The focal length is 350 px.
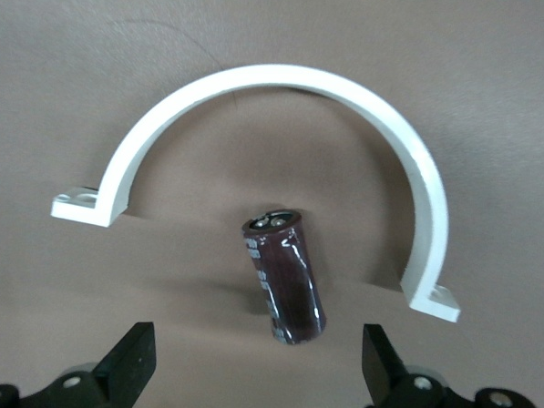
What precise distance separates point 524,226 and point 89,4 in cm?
23.7

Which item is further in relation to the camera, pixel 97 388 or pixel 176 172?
pixel 176 172

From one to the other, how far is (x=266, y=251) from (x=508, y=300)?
0.147 metres

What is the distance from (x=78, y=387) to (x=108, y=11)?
147 mm

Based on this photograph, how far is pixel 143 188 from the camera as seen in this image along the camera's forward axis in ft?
0.579

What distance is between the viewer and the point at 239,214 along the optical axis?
7.13 inches

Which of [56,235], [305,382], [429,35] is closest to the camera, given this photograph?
[429,35]

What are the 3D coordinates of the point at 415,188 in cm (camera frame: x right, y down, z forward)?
(7.0, -0.8, 17.0)

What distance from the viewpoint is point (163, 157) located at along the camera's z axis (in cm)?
17.2

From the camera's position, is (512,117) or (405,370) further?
(512,117)

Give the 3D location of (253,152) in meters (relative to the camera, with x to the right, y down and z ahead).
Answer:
(-0.009, -0.025, 0.172)

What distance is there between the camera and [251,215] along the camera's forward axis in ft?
0.596

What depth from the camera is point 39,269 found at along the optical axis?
18.8 centimetres

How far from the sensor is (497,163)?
174 millimetres

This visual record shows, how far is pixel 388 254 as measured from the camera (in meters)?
0.188

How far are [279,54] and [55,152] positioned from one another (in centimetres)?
11.6

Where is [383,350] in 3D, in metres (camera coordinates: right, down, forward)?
(0.040, 0.052, 0.124)

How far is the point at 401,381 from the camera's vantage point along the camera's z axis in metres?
0.106

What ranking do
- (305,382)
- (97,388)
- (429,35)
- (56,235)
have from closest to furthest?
(97,388) < (429,35) < (56,235) < (305,382)

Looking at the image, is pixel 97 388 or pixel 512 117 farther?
pixel 512 117

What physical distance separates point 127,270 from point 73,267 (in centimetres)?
2.8

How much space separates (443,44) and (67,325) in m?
0.242

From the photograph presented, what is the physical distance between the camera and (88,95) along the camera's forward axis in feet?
0.537
